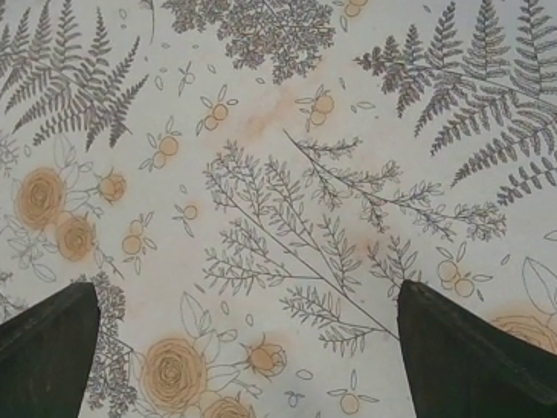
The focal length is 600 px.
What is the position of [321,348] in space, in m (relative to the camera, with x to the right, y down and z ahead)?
(0.021, 0.068, 0.291)

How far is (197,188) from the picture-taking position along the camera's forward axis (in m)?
0.333

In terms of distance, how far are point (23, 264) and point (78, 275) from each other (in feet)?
0.148

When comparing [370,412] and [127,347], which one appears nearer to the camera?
[370,412]

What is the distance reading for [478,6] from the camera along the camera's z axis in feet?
0.959

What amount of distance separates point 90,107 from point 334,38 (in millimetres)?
160

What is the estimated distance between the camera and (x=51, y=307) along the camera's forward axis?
11.8 cm

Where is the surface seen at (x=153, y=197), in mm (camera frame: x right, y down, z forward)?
(-72, -6, 343)

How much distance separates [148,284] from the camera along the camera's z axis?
0.334 meters

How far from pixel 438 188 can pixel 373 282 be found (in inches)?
2.12

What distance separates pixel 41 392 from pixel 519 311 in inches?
8.37

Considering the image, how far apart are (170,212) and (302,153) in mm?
83

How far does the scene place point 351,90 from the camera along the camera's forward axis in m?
0.309

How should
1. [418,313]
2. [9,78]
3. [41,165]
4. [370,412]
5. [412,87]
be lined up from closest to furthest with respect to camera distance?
[418,313]
[370,412]
[412,87]
[41,165]
[9,78]

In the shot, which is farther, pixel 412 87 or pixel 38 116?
pixel 38 116

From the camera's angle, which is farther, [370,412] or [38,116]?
[38,116]

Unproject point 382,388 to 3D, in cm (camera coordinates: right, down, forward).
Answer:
(4.8, 8.3, 27.7)

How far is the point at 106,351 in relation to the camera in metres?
0.337

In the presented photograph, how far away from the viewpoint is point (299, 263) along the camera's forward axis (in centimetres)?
30.3

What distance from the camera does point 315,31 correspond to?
1.060ft

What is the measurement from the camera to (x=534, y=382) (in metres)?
0.085

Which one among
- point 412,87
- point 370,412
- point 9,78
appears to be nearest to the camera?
point 370,412

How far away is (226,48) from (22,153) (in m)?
0.157
